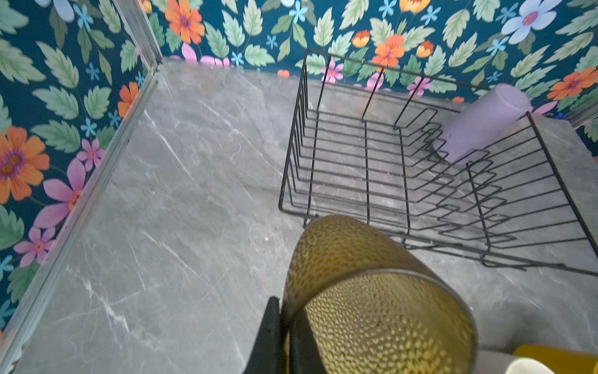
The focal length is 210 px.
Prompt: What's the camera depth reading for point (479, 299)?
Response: 35.5 cm.

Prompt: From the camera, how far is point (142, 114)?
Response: 45.4 cm.

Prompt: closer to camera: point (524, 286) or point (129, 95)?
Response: Point (524, 286).

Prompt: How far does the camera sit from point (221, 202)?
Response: 38.6 cm.

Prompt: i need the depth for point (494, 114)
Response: 35.3 cm.

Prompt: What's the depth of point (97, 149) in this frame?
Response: 44.6 cm.

